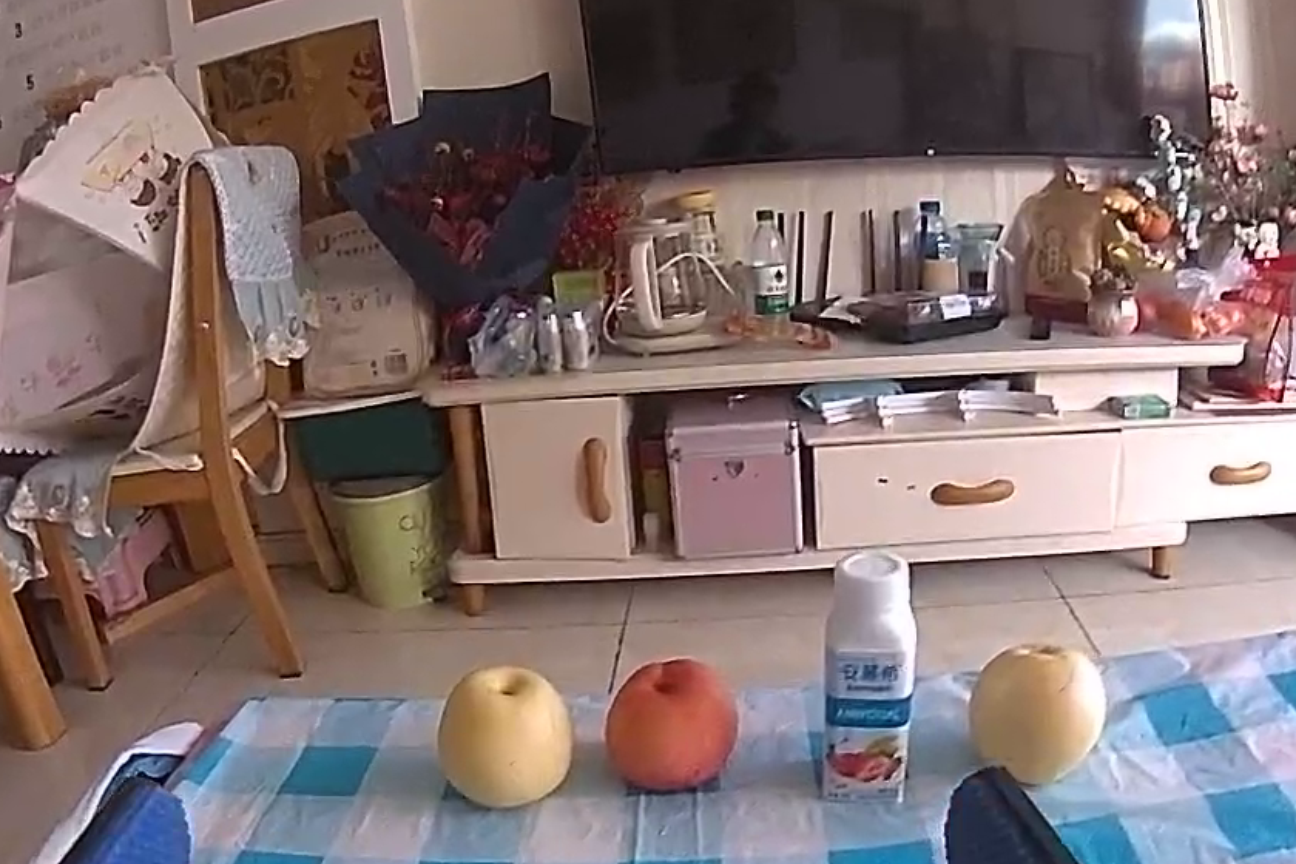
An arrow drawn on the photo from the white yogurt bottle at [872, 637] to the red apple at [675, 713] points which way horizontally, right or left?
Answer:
Left.
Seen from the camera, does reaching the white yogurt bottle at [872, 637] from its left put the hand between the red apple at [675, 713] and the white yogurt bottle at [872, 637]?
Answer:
Yes.
